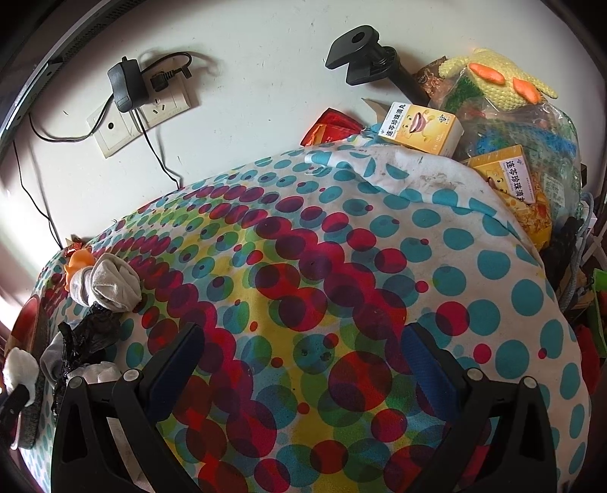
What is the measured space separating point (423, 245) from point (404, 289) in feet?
0.142

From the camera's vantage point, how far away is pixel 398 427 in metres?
0.087

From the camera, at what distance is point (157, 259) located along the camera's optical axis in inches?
8.98

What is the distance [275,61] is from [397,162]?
21.6 centimetres

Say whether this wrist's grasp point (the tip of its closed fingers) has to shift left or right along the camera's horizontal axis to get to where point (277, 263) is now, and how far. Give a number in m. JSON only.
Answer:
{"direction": "left", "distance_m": 0.020}

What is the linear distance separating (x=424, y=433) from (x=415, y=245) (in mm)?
129

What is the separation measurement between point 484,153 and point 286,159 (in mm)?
259

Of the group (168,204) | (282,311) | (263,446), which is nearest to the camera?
(263,446)

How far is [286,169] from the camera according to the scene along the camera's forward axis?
28.8 cm

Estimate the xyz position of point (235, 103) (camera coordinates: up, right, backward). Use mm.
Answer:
(215, -94, -265)

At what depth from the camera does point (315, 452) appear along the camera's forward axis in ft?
0.279

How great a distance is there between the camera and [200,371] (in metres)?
0.133

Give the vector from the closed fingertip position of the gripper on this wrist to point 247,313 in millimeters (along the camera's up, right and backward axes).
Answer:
(-2, -39, -23)

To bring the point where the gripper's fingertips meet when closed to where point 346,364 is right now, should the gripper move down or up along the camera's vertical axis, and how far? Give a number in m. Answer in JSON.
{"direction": "down", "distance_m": 0.023}

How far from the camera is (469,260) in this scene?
134 mm

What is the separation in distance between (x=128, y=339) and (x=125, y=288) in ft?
0.157

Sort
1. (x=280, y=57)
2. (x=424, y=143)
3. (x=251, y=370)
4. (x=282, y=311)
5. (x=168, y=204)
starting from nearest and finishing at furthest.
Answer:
1. (x=251, y=370)
2. (x=282, y=311)
3. (x=424, y=143)
4. (x=280, y=57)
5. (x=168, y=204)

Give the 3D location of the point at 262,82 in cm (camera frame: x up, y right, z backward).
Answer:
(23.8, -5.5, -25.1)

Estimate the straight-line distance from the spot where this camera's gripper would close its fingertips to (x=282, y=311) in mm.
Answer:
25

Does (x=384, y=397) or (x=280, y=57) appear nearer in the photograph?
(x=384, y=397)

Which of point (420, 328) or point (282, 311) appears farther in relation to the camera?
point (282, 311)

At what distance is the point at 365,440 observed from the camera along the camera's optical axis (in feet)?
0.287

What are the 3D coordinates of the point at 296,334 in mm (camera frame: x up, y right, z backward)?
(-47, -4, -138)

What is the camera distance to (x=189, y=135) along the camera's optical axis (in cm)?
28.2

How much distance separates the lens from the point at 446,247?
0.491 ft

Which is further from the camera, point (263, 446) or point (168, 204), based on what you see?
point (168, 204)

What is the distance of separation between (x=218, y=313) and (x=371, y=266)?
116 millimetres
